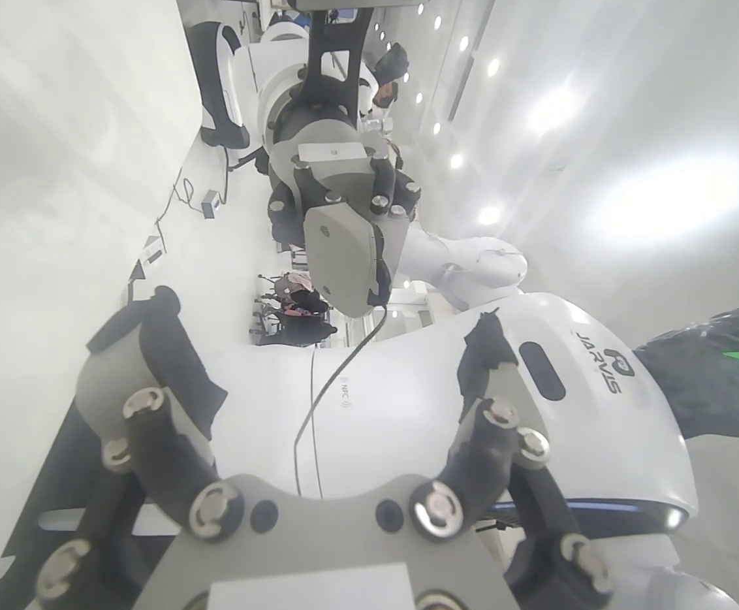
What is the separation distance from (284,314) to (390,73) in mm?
2695

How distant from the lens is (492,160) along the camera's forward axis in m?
4.816

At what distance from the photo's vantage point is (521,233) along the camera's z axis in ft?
14.840

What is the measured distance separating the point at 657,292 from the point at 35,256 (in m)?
4.316

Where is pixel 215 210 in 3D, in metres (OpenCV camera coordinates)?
(-1.290, -0.781, 2.275)

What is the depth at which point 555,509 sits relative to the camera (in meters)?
0.075

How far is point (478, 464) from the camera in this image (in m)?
0.071

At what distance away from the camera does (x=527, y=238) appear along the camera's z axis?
4.461m

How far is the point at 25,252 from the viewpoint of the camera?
0.630 feet

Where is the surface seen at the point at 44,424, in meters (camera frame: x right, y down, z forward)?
(-0.267, 0.098, 0.206)

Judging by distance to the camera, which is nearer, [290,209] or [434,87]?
[290,209]

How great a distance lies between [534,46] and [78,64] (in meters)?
5.331

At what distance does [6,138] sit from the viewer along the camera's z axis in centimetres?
18.0

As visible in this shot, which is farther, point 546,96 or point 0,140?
point 546,96

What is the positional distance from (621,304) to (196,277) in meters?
4.291

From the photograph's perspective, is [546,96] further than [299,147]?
Yes

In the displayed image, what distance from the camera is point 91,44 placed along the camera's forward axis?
0.855 feet

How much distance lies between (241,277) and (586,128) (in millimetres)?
4139

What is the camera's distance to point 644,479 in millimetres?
311

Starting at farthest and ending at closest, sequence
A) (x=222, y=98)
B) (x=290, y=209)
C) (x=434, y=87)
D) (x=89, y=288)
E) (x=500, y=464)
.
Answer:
1. (x=434, y=87)
2. (x=222, y=98)
3. (x=89, y=288)
4. (x=290, y=209)
5. (x=500, y=464)

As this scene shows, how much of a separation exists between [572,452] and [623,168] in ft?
13.521

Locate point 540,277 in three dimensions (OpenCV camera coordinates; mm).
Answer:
(2316, -370, 4367)

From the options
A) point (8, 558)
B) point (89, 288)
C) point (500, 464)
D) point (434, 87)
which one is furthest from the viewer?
point (434, 87)
